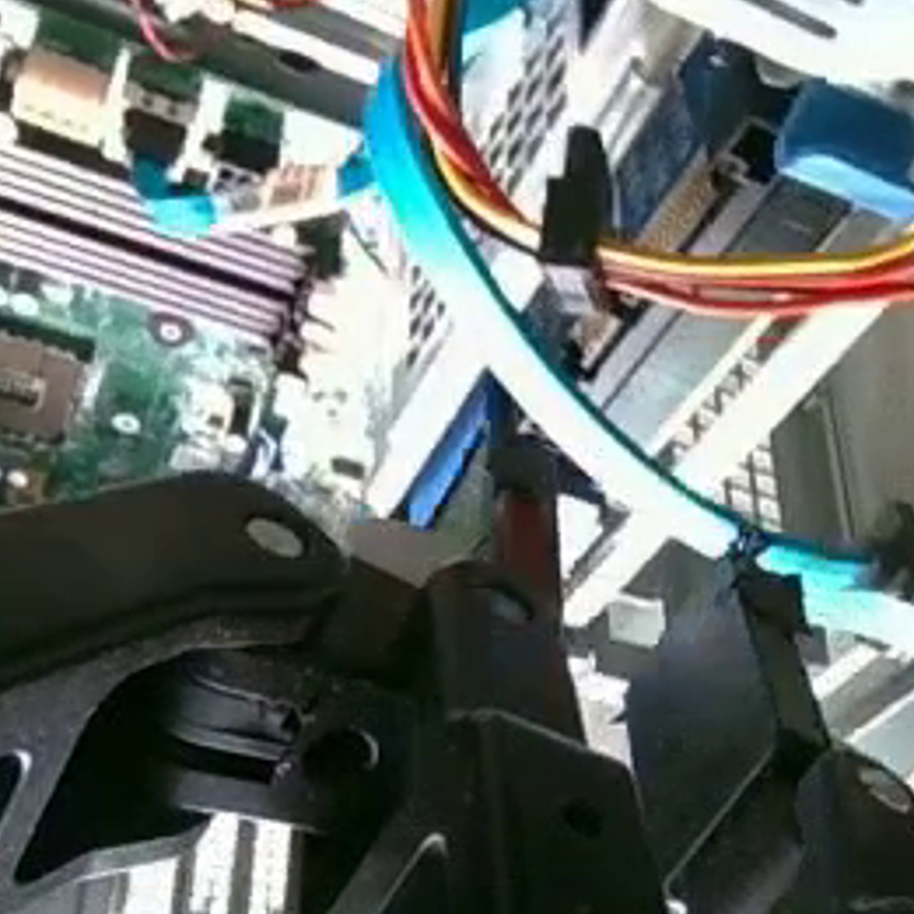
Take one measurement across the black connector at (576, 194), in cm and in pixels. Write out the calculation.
Actual size ≈ 2.2 cm
Edges: (576, 127), (576, 320)
Apparent size = 320 - 127 = 193 px
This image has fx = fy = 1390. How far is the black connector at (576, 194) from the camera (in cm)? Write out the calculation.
Depth = focal length * actual size / apparent size = 1390 * 2.2 / 193 = 15.8 cm
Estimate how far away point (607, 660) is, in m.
0.252
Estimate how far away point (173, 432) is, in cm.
40.6
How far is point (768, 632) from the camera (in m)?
0.144
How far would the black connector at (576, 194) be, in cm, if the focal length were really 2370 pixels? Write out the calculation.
Depth = focal length * actual size / apparent size = 2370 * 2.2 / 193 = 27.0 cm
